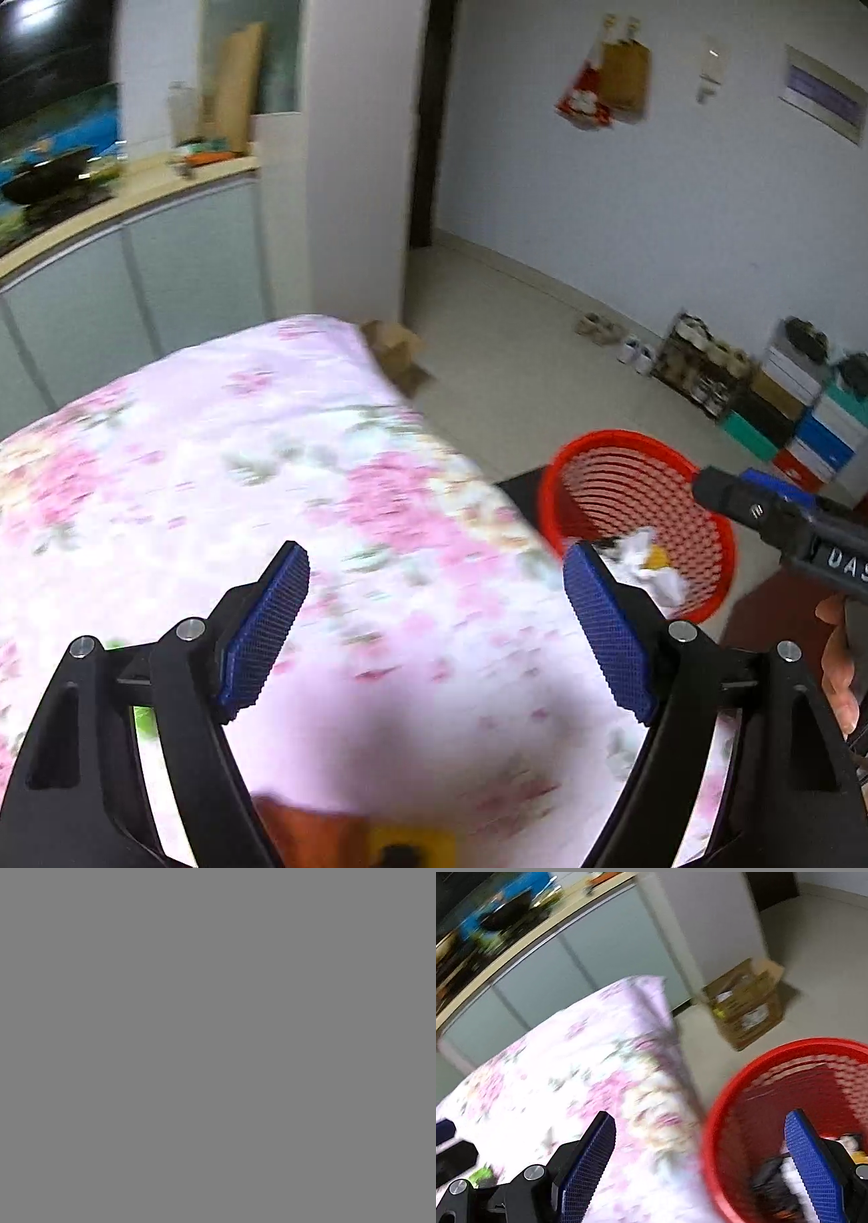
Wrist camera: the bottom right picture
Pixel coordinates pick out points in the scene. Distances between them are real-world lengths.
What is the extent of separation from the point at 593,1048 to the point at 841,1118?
350 millimetres

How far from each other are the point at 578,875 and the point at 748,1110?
5.410ft

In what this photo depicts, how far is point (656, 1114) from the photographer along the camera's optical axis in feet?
0.91

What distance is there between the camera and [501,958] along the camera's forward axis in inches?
41.46

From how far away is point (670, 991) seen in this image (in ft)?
4.66

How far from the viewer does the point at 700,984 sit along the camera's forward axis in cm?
117.0

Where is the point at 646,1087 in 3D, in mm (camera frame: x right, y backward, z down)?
(-6, -306, 43)

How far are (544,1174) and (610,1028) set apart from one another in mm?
346

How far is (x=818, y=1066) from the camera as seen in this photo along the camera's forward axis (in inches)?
10.57

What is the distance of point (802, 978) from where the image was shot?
4.129ft

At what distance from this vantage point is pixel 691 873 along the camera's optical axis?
33.73 inches

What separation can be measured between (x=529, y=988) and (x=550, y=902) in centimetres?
62.1

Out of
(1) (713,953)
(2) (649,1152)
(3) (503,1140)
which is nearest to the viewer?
(2) (649,1152)

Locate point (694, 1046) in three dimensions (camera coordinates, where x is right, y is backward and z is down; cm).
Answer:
(19.7, -130.9, -0.4)

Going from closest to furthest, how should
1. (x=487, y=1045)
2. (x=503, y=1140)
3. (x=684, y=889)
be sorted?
(x=503, y=1140) → (x=684, y=889) → (x=487, y=1045)

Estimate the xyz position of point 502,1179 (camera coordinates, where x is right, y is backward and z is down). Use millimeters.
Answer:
(-209, -321, 175)

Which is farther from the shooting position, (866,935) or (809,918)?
(809,918)

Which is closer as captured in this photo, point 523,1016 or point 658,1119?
point 658,1119

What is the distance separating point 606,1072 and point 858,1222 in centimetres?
32.4

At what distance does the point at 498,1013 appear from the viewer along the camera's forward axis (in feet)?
3.82

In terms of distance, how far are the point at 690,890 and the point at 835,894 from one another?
1.53 metres

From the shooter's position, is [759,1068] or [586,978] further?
[586,978]

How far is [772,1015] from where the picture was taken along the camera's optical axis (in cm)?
111.5
